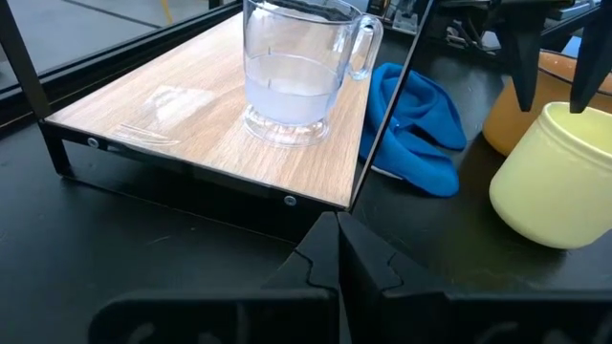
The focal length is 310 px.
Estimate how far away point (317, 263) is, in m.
0.068
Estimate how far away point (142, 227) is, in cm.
19.9
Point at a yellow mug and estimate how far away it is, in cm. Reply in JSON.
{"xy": [551, 182], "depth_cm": 20.5}
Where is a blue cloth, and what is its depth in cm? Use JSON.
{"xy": [408, 158], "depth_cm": 27.4}
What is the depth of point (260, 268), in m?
0.192
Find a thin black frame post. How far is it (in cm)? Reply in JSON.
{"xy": [24, 67], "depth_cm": 17.2}
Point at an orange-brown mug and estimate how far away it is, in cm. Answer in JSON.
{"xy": [509, 122], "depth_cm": 32.9}
